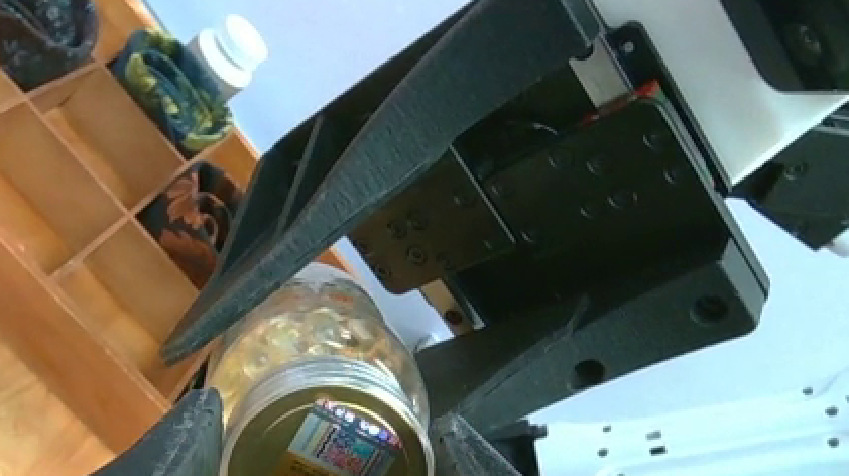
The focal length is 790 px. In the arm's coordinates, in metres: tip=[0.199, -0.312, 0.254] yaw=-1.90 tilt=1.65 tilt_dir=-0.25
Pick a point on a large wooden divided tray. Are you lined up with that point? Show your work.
Large wooden divided tray: pixel (19, 190)
Going straight down, the gripper lands at: (329, 425)
Offset right in the image ≈ -0.026 m
Offset up in the image ≈ 0.285 m
Image right, in the arm's axes = (cos(yaw), sin(yaw)) = (cos(-1.90), sin(-1.90)) = (-0.323, -0.946)
Image up, in the arm's axes = (-sin(yaw), cos(yaw)) = (0.946, -0.323)
Move = offset right · image right + offset up · image up = -0.026 · (-0.323, -0.946) + 0.285 · (0.946, -0.323) = (0.278, -0.067) m
Target = tip + move = (0.199, -0.312) + (0.278, -0.067) = (0.477, -0.379) m
Length of the move = √(0.278² + (-0.067)²) = 0.286 m
Lined up (within 0.02 m)? 0.286 ≥ 0.02, so no
